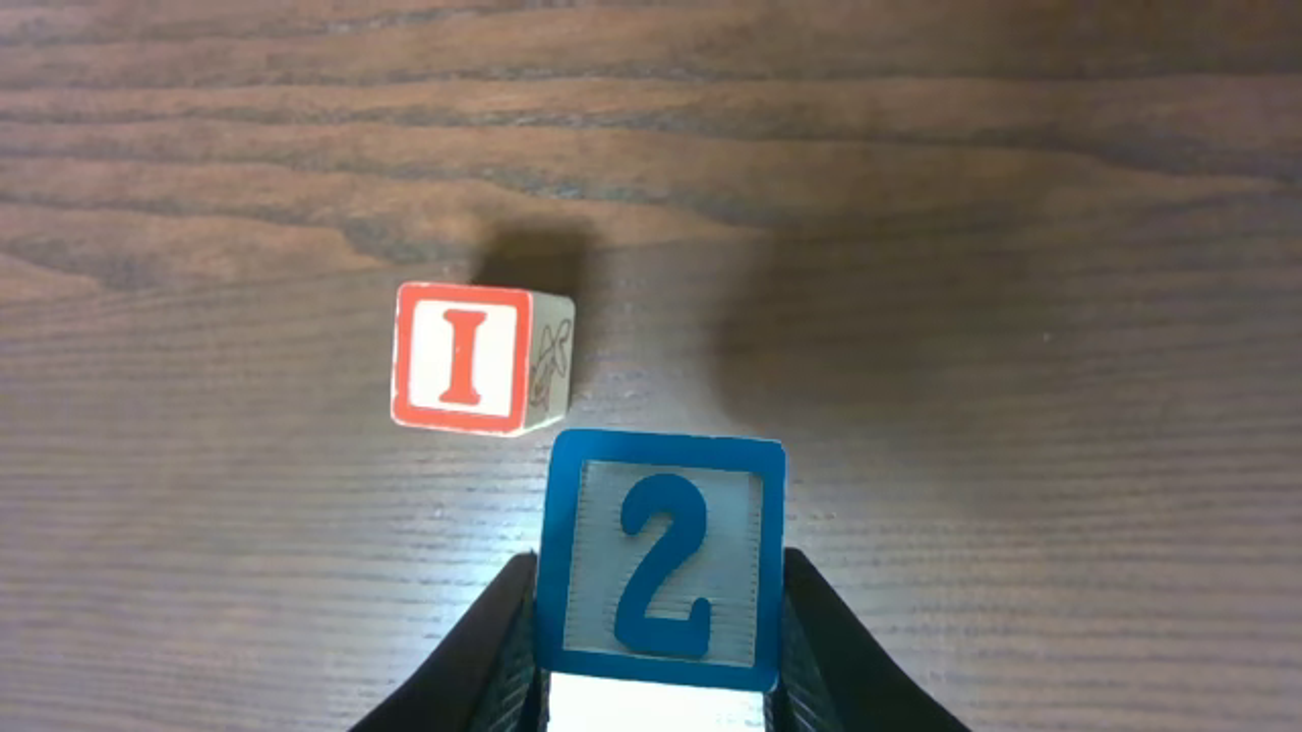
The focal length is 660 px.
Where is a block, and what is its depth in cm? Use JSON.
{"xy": [658, 598], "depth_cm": 7.9}
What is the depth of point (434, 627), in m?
0.171
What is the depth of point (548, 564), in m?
0.081
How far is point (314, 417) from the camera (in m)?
0.176
